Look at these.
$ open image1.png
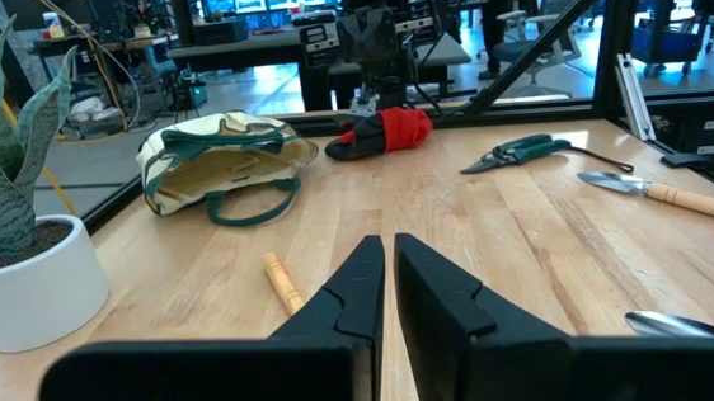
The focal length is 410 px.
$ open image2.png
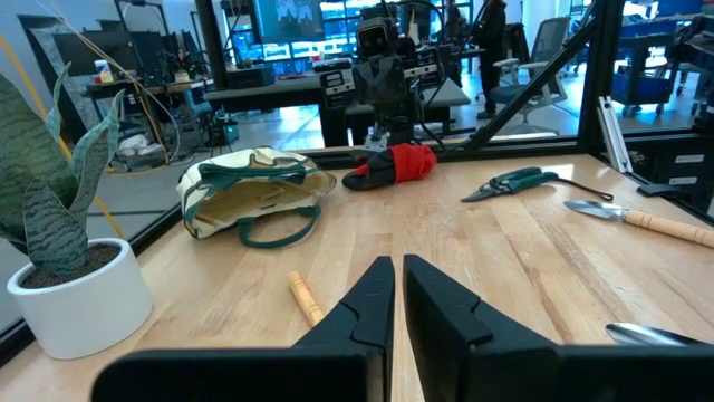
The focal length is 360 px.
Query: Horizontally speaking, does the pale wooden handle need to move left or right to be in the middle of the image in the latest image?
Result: left
